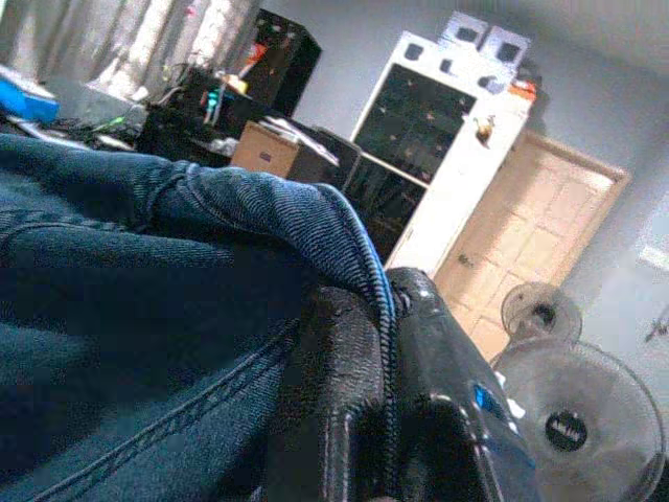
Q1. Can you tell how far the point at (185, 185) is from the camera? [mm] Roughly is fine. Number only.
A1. 112

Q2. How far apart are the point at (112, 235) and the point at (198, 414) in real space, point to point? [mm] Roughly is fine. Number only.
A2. 53

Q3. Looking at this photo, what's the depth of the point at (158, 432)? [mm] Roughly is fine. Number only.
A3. 101

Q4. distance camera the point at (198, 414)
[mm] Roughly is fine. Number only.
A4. 99

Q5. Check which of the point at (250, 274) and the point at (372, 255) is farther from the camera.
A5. point at (250, 274)

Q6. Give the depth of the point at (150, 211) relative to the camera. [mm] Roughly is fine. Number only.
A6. 116

